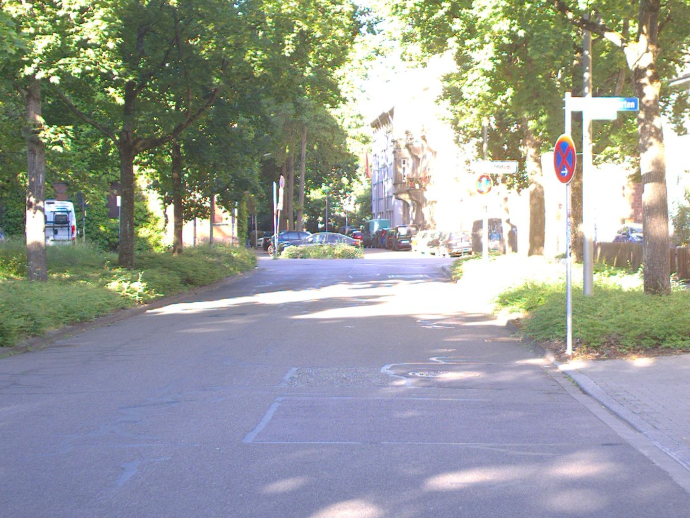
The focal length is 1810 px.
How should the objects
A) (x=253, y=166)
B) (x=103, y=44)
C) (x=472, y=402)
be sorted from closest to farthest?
1. (x=472, y=402)
2. (x=103, y=44)
3. (x=253, y=166)

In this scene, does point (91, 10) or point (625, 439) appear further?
point (91, 10)

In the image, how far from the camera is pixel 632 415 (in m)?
15.5

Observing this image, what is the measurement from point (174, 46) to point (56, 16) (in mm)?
9371

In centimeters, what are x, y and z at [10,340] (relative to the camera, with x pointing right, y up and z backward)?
(-448, -108, -2441)

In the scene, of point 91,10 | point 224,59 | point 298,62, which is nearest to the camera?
point 91,10

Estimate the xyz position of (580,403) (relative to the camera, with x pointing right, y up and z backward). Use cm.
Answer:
(218, -132, -1669)

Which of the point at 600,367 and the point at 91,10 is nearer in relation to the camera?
the point at 600,367

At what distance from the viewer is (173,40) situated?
43949 mm

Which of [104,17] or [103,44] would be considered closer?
[104,17]

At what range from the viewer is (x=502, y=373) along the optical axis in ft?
65.1

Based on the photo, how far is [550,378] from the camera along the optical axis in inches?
754

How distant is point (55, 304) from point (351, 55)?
15.3 meters

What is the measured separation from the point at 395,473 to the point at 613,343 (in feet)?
35.6

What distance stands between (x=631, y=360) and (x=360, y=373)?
3.41 m

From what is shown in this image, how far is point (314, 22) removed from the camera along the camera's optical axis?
40.6m

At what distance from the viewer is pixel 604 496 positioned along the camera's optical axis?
1046 centimetres

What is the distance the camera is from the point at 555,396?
56.6ft

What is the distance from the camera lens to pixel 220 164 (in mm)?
56777

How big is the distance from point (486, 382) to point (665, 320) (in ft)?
14.2

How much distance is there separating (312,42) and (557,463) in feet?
118

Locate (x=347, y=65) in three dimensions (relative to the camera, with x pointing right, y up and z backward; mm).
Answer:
(64, 5268, -49612)

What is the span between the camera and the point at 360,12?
42.5m
